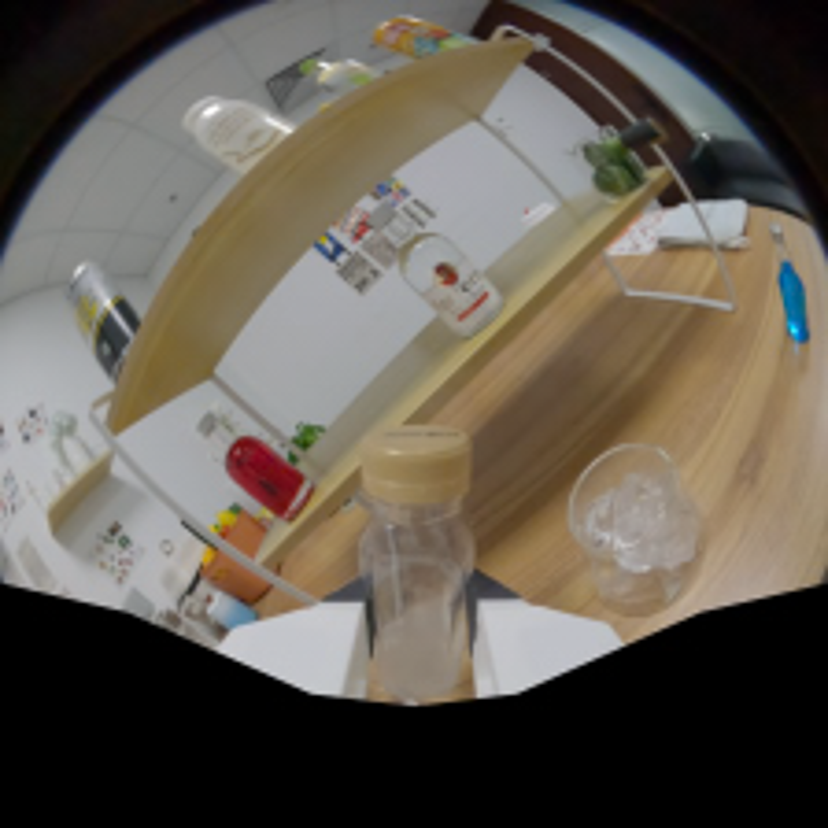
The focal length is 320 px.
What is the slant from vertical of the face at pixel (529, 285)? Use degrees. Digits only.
90
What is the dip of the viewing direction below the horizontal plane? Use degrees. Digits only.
18
